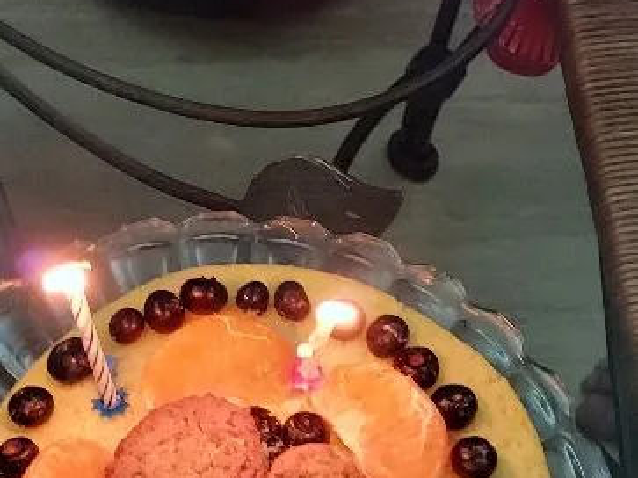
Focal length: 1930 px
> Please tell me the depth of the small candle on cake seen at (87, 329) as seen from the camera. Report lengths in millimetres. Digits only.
550
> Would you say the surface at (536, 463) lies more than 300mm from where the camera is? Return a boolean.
true
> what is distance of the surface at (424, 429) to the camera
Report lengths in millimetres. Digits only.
581
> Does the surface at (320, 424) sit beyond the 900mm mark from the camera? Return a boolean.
false
